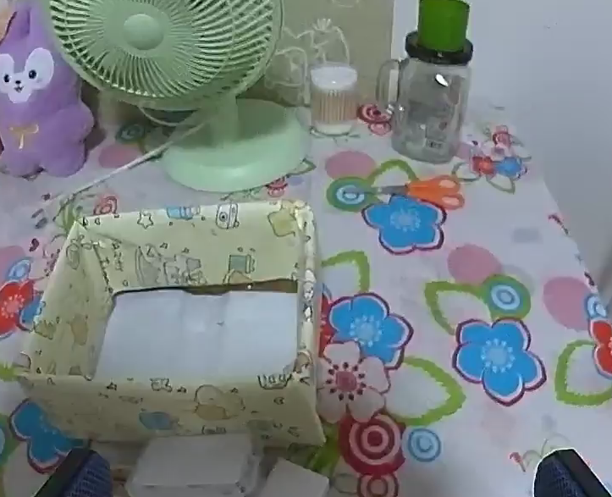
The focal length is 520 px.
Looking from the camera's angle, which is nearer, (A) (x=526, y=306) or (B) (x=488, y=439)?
(B) (x=488, y=439)

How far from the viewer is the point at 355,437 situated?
36.3 centimetres

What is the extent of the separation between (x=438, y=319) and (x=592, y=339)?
0.475 ft

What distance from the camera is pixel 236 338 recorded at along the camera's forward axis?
1.380ft

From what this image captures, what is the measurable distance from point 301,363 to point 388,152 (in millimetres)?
369

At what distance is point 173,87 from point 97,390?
0.891 ft

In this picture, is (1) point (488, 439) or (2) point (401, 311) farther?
(2) point (401, 311)

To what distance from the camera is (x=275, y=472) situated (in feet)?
1.06

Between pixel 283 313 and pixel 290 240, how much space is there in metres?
0.07

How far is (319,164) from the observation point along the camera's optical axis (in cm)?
59.0

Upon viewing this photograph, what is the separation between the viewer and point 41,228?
0.54m

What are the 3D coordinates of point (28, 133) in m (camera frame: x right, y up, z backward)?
(-0.336, 0.148, -0.561)

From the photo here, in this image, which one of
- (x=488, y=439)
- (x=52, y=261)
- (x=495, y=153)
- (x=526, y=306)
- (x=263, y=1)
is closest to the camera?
(x=488, y=439)

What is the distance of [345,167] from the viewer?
0.58 metres

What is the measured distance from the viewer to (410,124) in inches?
22.08

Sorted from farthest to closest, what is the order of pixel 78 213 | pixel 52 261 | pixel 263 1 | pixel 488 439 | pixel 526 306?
pixel 78 213, pixel 52 261, pixel 526 306, pixel 263 1, pixel 488 439

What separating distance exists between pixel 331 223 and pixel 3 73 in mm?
439

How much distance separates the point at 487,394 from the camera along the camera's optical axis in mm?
381

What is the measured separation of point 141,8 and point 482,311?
1.256ft

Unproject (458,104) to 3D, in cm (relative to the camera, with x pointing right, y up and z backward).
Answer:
(16.1, 15.7, -53.0)

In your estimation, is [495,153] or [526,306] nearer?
[526,306]

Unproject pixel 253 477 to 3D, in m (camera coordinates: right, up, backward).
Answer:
(-0.034, -0.142, -0.303)

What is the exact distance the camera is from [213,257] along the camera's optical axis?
0.42 metres
